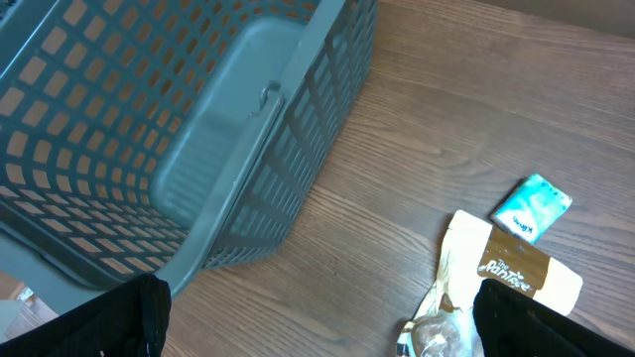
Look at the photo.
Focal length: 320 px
range to the beige snack bag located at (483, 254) from gripper tips (centimeters) = 32.6
the small teal pack distance from fingertips (centimeters) = 38.2
